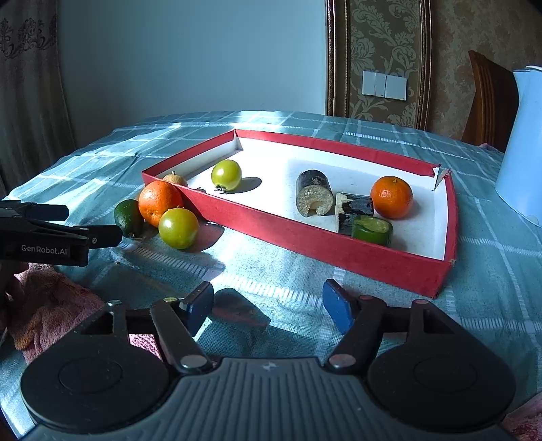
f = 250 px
In the picture, would the dark green fruit at (127, 217) be moved right or left to get to the red tray at (305, 237)?
right
is the red tray at (305, 237) farther from the camera than the green tomato at (226, 174) or closer? one word please
closer
Is the width of the green tomato at (226, 174) shorter than 0.056 m?
yes
Which way across the photo must the green tomato at (226, 174) be dragged so that it reaches the dark green fruit at (127, 217)? Answer right or left.
left
